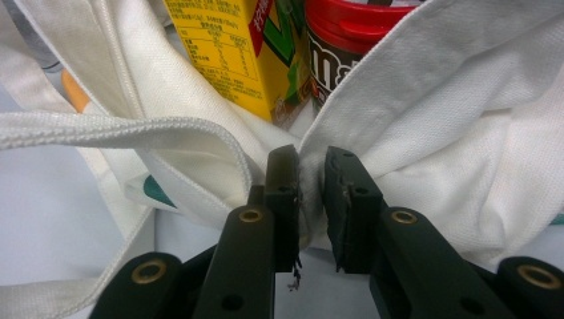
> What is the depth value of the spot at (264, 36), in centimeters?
11.5
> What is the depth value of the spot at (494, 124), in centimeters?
11.3
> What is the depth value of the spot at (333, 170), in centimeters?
8.5
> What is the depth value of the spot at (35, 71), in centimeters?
18.4
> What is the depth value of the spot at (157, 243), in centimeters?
13.6
